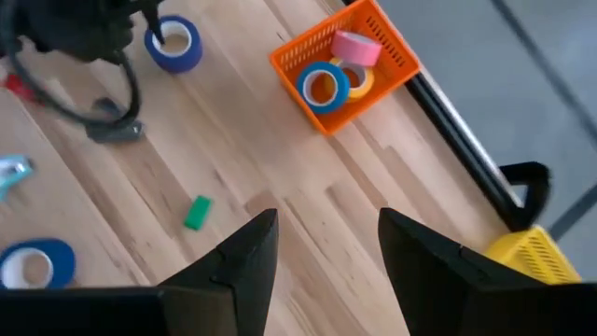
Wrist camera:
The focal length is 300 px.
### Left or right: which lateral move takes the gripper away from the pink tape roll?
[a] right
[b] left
[b]

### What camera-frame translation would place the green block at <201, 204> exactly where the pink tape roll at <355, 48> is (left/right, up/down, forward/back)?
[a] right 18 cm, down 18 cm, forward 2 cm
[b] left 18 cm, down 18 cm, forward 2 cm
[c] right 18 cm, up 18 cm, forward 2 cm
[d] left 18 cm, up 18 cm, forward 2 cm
[c]

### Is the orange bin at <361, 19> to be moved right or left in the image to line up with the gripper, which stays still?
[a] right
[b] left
[b]

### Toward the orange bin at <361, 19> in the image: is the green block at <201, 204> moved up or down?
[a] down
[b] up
[b]

